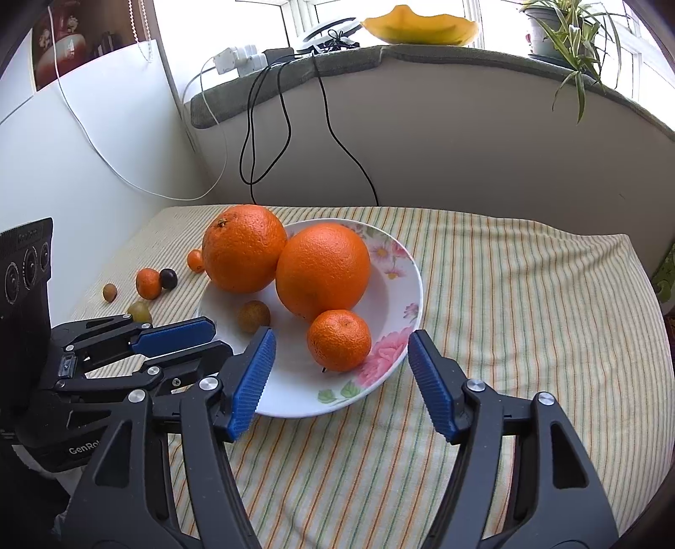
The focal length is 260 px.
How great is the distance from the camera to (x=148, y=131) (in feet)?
1.253

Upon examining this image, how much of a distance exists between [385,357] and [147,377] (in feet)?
0.426

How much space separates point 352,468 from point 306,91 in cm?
46.2

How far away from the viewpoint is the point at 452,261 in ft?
0.735

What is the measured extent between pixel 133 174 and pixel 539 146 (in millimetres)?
733

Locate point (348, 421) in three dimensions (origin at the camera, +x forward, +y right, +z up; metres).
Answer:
(0.144, 0.006, -0.098)

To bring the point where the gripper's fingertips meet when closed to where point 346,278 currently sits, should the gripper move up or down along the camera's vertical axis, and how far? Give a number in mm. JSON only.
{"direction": "up", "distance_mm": 29}

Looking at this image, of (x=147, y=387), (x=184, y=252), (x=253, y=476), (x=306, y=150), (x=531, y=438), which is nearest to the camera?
(x=531, y=438)

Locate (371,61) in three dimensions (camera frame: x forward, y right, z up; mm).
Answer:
(285, 45, 294)

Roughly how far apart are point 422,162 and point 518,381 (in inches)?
13.64

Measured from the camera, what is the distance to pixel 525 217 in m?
0.369

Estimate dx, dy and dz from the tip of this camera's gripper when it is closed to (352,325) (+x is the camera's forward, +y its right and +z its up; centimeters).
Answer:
(1.8, 0.6, 0.3)

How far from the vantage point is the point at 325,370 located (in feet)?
0.543

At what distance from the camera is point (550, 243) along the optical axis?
20.4cm

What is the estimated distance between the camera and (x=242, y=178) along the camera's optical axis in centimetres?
51.5

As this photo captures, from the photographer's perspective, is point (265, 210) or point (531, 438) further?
point (265, 210)

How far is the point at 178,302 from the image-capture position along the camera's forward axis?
251 millimetres

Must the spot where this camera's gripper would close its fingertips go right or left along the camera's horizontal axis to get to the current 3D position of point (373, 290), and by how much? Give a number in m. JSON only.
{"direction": "right", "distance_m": 0.025}

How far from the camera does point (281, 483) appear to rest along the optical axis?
117 mm

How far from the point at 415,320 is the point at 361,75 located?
35.0 centimetres

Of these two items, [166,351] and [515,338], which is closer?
[166,351]

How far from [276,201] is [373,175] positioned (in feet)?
0.730

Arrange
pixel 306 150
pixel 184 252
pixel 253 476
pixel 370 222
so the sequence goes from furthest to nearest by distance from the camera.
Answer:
pixel 306 150
pixel 184 252
pixel 370 222
pixel 253 476

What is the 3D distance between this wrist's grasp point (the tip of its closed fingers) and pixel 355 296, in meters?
0.047

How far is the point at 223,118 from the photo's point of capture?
421 millimetres

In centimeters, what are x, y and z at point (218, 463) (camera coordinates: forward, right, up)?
(4.3, -2.9, -4.6)

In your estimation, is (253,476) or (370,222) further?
(370,222)
